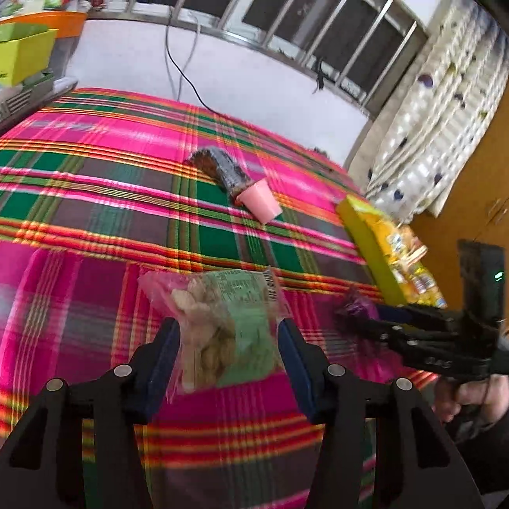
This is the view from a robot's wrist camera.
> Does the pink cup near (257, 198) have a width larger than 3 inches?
No
